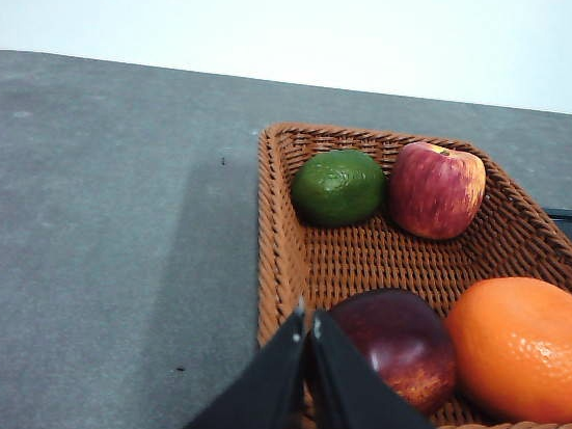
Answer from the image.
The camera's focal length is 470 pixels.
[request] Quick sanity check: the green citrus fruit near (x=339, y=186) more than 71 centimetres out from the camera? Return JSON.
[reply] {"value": false}
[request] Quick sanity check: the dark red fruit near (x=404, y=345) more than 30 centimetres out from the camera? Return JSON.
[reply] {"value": false}
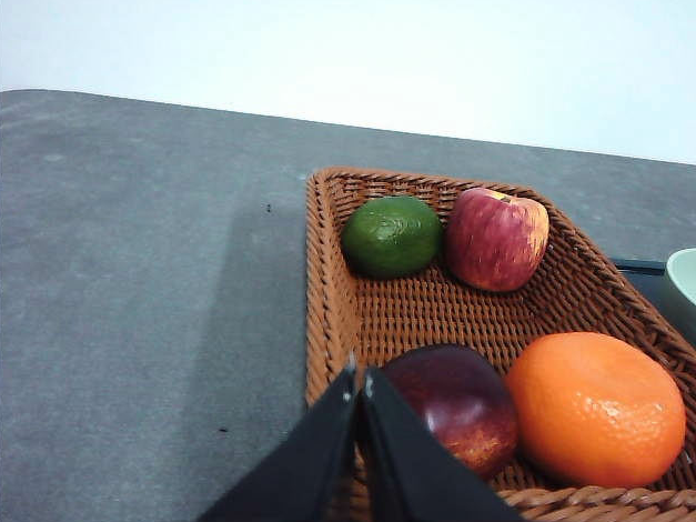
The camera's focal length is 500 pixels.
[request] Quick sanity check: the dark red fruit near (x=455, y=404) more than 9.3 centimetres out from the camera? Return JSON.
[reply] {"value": true}
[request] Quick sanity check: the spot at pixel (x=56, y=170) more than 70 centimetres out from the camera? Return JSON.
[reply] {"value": false}
